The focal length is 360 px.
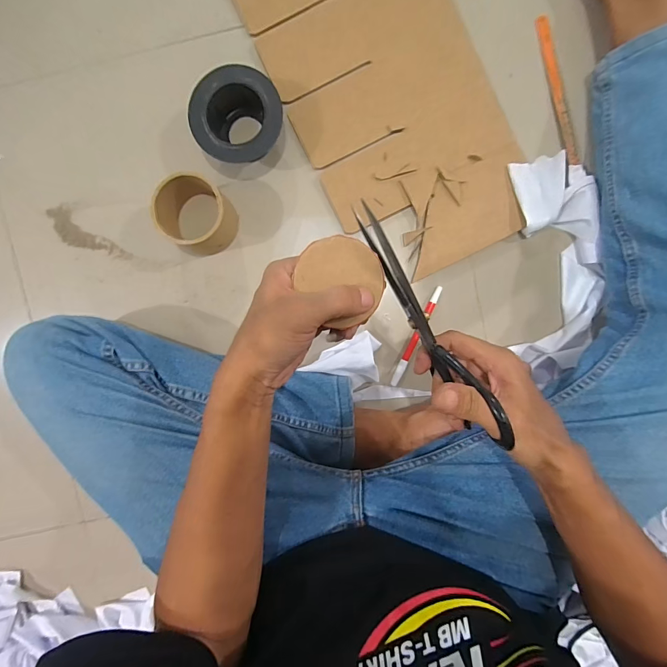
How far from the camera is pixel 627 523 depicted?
0.919 ft

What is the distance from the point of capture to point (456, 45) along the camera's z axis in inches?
17.85

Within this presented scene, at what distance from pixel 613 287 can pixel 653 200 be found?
0.100 meters

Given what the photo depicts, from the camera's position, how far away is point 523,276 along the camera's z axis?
0.482 m

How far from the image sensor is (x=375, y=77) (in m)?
0.466

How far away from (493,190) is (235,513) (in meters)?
0.468

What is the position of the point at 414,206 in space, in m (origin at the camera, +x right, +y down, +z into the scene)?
(0.106, -0.166, 0.479)

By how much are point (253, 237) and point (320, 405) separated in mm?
238

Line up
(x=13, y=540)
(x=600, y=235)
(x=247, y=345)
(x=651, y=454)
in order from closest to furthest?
(x=247, y=345)
(x=651, y=454)
(x=600, y=235)
(x=13, y=540)

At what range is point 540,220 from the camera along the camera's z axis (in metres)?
0.460

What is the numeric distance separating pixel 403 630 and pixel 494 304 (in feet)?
1.227

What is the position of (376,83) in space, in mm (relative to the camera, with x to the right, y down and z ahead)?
(55, -320, 466)

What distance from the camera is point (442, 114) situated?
0.462m

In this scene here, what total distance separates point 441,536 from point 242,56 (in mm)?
620

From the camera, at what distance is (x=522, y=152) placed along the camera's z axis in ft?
1.525

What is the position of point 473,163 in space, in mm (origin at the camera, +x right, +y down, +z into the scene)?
(181, -218, 469)

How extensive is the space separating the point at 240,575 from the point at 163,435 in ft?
0.526

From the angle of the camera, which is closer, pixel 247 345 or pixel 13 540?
pixel 247 345

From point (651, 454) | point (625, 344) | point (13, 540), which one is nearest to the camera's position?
point (651, 454)

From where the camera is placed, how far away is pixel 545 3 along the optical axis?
1.530 feet

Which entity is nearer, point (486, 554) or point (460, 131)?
point (486, 554)

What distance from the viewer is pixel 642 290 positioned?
1.286ft
